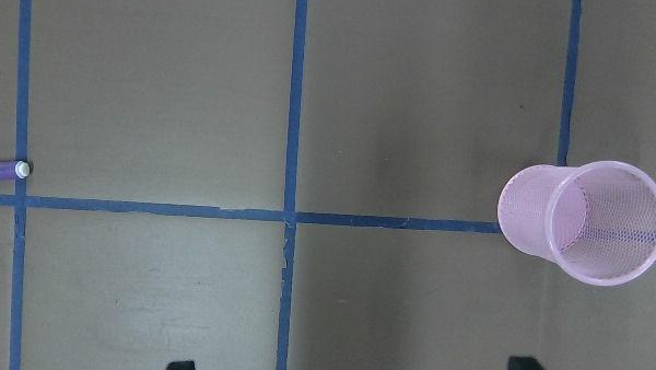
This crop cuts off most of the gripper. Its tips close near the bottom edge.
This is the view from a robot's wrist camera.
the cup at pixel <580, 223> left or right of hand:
right
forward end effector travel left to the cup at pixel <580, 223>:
30.4 centimeters
